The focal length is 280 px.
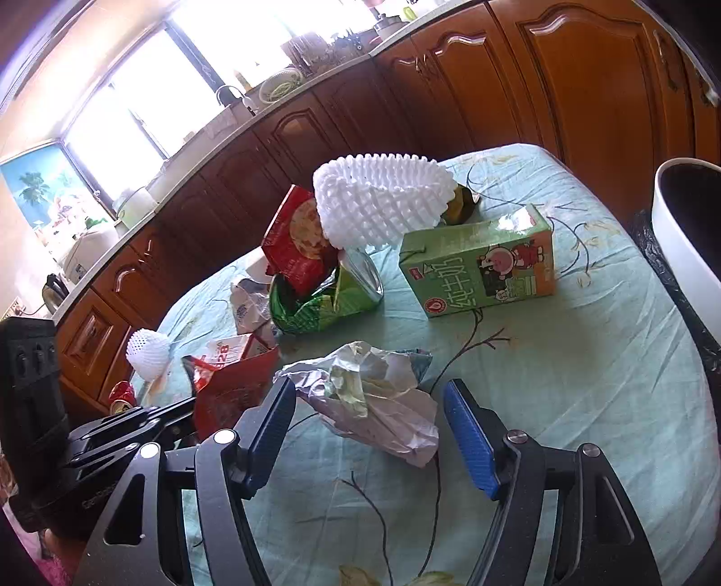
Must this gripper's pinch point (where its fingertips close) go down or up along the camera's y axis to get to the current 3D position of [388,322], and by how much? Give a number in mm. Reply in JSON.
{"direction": "up", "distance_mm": 28}

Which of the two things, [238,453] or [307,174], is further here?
[307,174]

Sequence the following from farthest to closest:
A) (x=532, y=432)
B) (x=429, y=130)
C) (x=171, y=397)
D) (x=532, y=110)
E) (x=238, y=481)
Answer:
(x=429, y=130) → (x=532, y=110) → (x=171, y=397) → (x=532, y=432) → (x=238, y=481)

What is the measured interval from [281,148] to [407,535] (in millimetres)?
1454

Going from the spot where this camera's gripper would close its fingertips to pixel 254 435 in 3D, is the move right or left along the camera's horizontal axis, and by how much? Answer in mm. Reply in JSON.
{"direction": "left", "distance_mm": 36}

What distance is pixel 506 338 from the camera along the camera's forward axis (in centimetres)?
13.5

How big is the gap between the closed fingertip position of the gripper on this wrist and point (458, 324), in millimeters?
66

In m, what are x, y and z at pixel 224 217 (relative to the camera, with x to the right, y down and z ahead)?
(-0.747, -0.483, 1.273)

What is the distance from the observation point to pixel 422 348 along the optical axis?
6.34 inches

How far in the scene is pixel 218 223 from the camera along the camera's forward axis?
1.281m

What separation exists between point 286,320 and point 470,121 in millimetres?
992

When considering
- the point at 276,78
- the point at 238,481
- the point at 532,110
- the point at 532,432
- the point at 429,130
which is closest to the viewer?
the point at 238,481

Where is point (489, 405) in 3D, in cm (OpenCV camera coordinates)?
(5.9, 4.6, 11.8)

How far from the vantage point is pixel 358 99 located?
1.084m

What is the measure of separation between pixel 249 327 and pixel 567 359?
0.222m

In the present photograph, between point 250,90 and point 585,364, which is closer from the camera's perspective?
point 585,364

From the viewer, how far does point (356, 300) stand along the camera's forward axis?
0.185 metres

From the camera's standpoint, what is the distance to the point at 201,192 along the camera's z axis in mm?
1155

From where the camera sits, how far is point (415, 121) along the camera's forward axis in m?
1.142

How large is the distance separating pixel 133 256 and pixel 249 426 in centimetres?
127.3

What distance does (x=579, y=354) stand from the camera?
0.106 meters

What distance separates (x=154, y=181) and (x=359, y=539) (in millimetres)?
2199

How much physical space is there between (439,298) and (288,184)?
4.440 ft

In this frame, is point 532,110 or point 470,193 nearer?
point 470,193

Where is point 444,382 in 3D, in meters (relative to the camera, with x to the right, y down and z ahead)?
(0.042, 0.039, 0.139)

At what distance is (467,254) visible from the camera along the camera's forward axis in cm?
12.9

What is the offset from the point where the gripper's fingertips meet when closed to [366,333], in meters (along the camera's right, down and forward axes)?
(-0.001, -0.020, 0.063)
